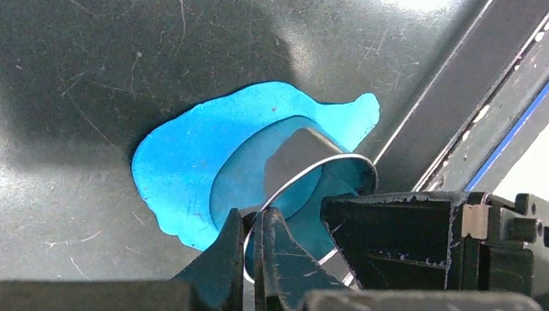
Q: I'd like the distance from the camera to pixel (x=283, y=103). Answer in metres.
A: 0.166
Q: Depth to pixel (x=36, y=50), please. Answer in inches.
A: 4.1
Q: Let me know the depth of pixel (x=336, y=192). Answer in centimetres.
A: 19.5
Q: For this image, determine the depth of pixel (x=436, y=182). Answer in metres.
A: 0.303
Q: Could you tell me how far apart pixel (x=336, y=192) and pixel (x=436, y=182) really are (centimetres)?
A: 14.2
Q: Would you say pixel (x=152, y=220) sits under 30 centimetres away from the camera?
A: yep
